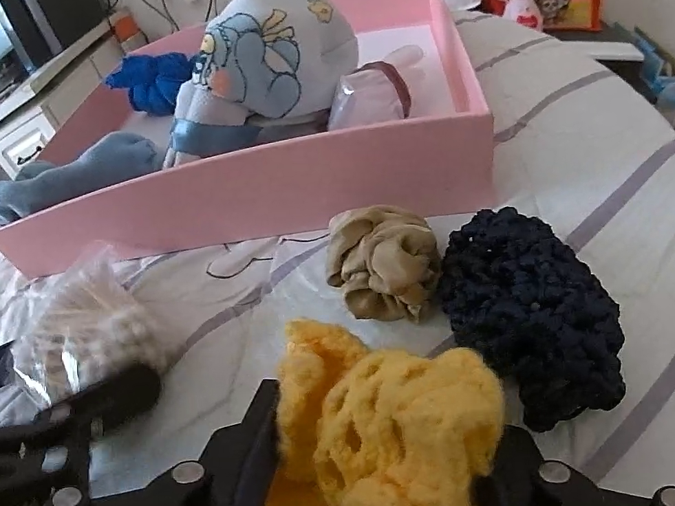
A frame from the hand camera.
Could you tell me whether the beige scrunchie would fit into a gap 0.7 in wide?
No
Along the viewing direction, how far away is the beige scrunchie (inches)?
It's about 4.3 in away.
